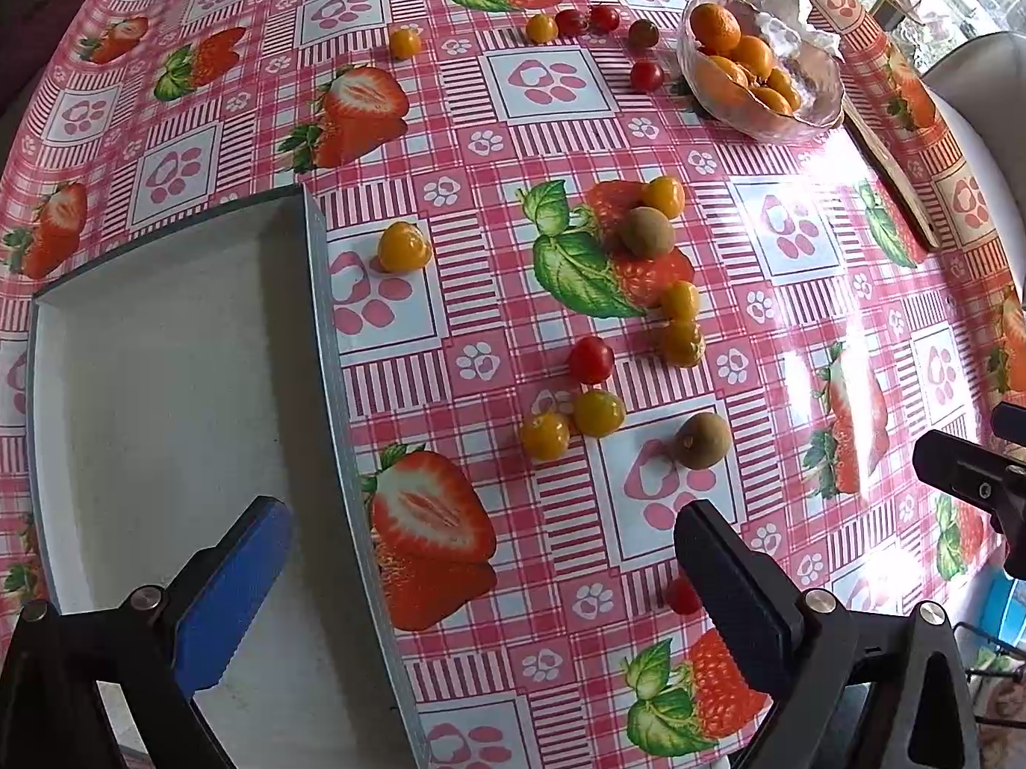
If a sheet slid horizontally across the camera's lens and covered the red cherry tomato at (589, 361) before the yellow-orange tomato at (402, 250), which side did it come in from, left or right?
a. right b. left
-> a
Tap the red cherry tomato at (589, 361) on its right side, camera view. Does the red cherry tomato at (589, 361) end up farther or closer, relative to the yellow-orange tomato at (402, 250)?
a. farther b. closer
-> b
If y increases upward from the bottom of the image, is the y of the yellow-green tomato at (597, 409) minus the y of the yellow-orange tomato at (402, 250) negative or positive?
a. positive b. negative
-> b
